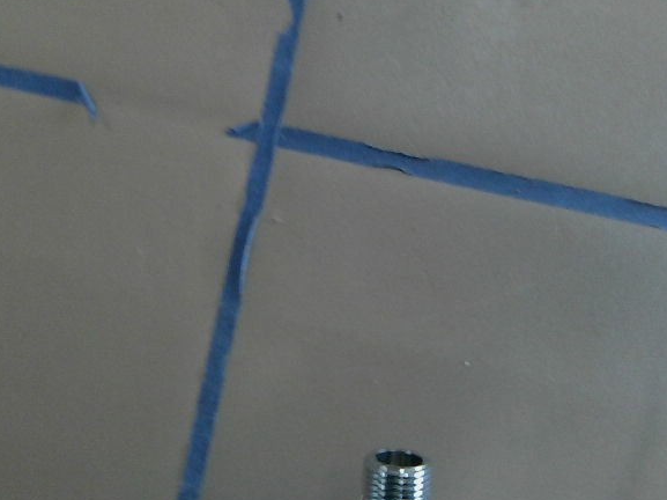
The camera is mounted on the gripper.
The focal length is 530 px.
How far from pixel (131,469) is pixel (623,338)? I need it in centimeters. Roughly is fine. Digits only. 22
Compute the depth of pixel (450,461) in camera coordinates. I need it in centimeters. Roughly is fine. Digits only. 23
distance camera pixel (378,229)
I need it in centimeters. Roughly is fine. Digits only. 24
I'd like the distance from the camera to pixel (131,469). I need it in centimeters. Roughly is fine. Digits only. 24
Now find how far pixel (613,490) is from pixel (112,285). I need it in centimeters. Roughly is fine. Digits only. 24
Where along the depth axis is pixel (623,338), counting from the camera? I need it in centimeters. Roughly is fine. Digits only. 23
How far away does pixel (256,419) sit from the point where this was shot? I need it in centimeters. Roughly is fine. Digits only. 24
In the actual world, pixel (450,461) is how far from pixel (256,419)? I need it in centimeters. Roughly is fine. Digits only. 9
